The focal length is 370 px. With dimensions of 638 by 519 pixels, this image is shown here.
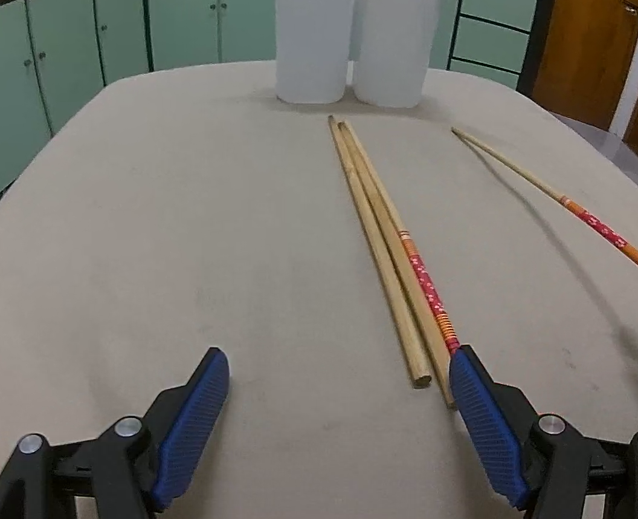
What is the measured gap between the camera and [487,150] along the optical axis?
263 millimetres

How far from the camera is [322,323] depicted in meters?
0.15

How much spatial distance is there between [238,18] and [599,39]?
225.3 cm

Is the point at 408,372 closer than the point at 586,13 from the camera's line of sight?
Yes

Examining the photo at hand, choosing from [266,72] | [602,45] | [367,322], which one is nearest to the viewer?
[367,322]

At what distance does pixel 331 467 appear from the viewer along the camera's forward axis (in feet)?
0.34

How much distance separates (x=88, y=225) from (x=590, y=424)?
0.27 metres

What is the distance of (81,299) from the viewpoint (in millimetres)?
147

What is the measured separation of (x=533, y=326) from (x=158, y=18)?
224.7 centimetres

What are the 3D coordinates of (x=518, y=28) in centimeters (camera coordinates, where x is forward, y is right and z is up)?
(133.2, 94.4, 110.8)

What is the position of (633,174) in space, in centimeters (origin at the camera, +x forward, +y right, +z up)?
(148.8, 176.6, 47.3)

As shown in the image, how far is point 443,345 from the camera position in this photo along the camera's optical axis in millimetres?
134

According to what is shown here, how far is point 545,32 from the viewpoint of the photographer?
1.30 metres

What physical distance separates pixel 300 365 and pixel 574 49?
266.3 cm

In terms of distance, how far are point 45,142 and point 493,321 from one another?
5.502ft

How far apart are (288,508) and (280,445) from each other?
2.2 cm

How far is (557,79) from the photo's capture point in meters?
1.87

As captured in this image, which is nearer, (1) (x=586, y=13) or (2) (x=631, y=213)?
(2) (x=631, y=213)

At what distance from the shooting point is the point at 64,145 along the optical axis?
0.26 metres

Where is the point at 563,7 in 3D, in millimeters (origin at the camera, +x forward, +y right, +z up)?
(1520, 1502, 1569)

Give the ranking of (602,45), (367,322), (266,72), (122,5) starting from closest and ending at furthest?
(367,322) → (266,72) → (122,5) → (602,45)

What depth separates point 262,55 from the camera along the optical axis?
1717mm

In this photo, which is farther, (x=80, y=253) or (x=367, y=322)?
(x=80, y=253)
